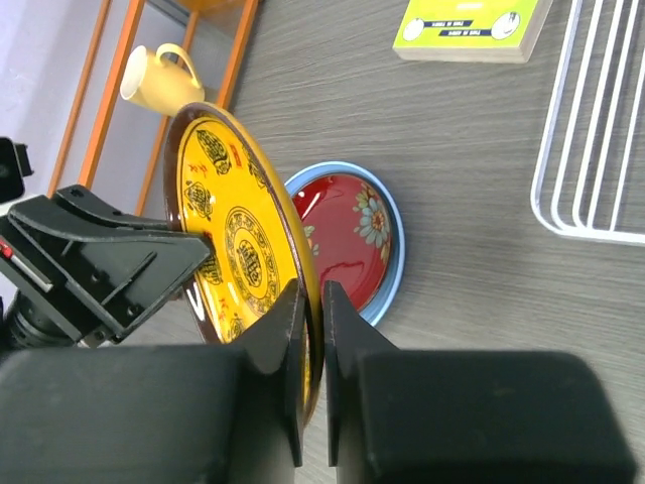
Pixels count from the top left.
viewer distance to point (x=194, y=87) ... 0.603 m
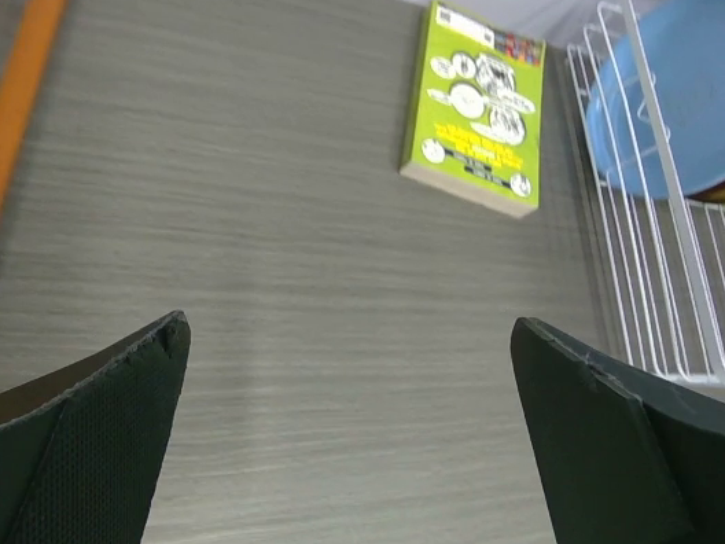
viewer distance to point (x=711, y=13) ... 0.476 m
